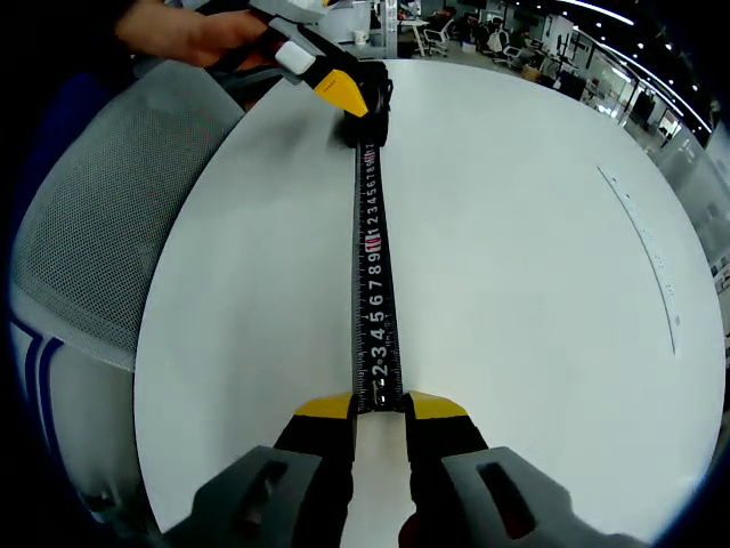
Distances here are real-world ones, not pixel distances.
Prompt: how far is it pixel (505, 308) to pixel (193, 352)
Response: 23.2 centimeters.

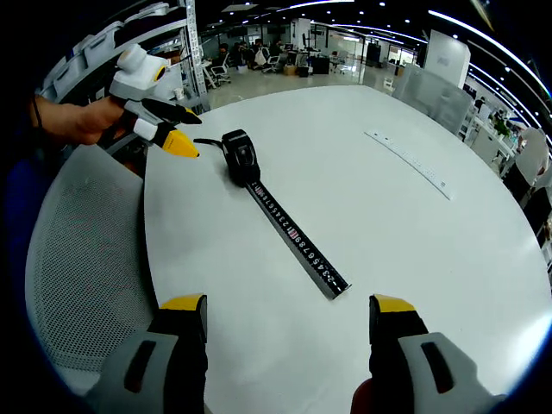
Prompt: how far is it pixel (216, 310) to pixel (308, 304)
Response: 11.5 centimeters.

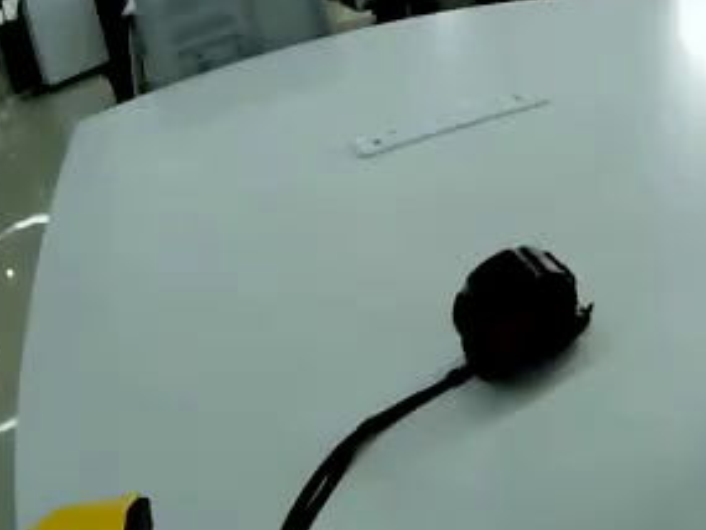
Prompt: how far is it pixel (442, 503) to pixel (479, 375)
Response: 10.2 centimeters.

